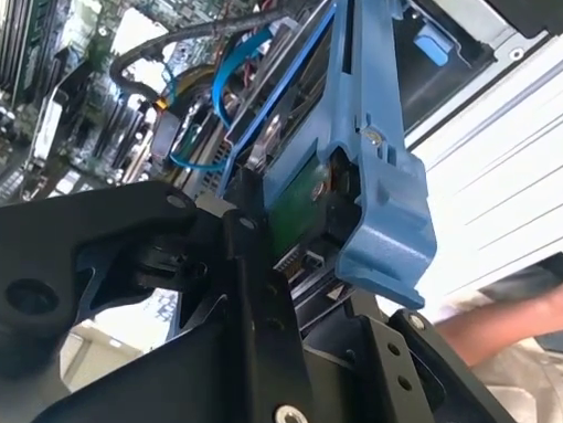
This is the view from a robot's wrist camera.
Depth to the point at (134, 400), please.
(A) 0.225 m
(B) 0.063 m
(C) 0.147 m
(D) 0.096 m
(B) 0.063 m
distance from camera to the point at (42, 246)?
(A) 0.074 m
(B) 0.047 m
(A) 0.074 m
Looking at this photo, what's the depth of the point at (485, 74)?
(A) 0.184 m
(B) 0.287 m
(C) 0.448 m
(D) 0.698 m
(A) 0.184 m
